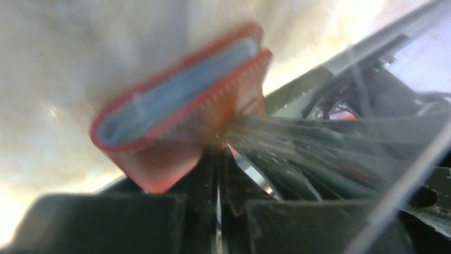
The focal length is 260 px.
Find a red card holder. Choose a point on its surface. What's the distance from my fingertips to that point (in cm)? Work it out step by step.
Where the fingertips would meet: at (217, 151), depth: about 14.9 cm
Red card holder: at (161, 121), depth: about 9.6 cm
Ahead = object depth - fingertip depth = 9.6 - 14.9 = -5.3 cm
Right of the fingertips: about -2.1 cm
Down from the fingertips: about -1.8 cm
Total distance = sqrt(ahead^2 + right^2 + down^2) = sqrt((-5.3)^2 + (-2.1)^2 + (-1.8)^2) = 6.0 cm
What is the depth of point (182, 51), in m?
0.09
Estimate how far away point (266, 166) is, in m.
0.12
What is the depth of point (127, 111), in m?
0.09
